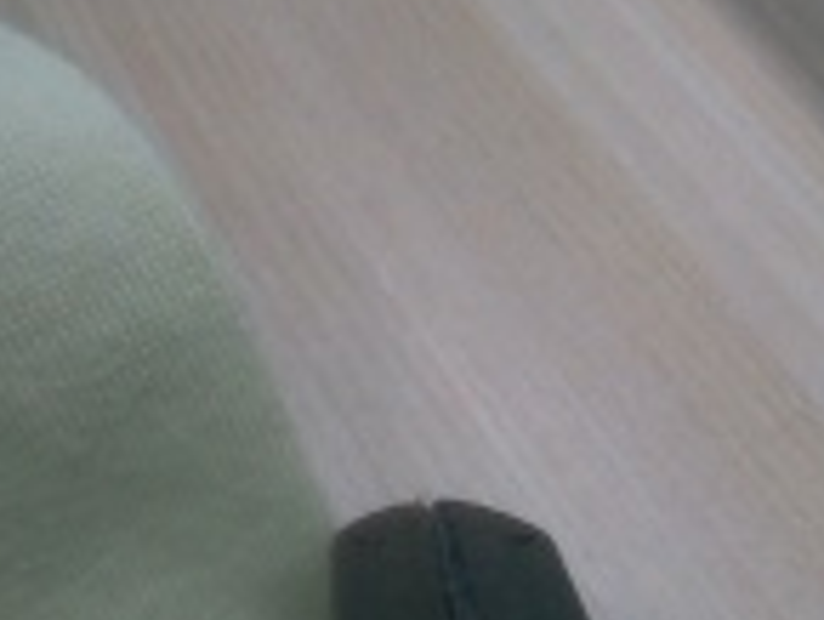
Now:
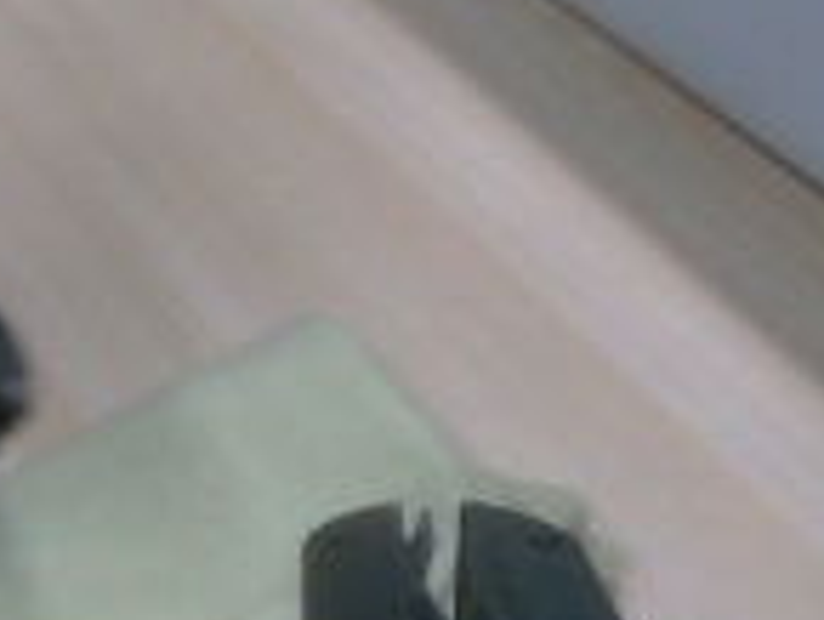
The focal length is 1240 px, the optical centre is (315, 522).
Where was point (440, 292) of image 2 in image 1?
[729, 501]
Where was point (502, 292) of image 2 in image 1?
out of view
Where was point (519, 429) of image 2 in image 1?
out of view
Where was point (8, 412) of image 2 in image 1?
moved
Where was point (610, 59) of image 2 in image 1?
out of view
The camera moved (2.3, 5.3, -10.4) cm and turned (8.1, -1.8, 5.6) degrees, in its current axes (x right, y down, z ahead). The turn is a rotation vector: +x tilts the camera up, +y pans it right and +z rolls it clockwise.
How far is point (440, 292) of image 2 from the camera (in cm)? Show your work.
In image 1: (729, 501)
Lens distortion: small
Corrected for the turn = (729, 501) rotated by (-8.1, 1.8, -5.6) degrees = (780, 634)
Shift in y = 634 - 292 = 342 px
Pixels from centre = 634 - 522 = 112 px
Depth = (focal length · move down - pixels from centre · move ahead) / shift = (1240 · 5.3 - 112 · (-10.4)) / 342 = (6572 - (-1164.8)) / 342 = 7736.8 / 342 = 22.6 cm
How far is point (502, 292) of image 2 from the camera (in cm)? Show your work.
In image 1: out of view, so can't triangulate
Depth ≈ 22.4 cm
